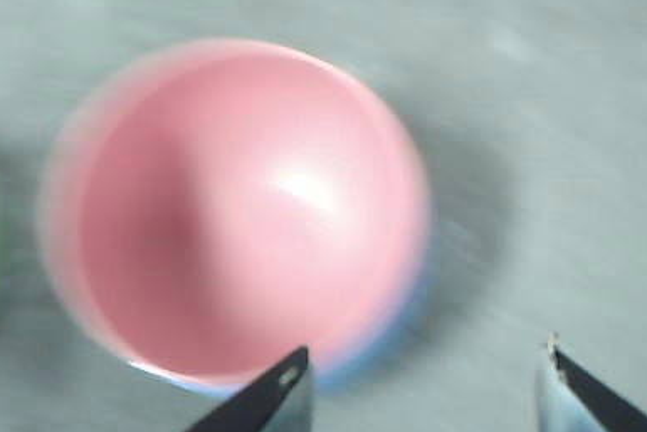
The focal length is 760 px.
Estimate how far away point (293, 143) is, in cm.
38.9
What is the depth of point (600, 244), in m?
0.38
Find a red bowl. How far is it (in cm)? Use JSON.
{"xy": [236, 204], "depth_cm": 39.5}
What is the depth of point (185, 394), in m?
0.39
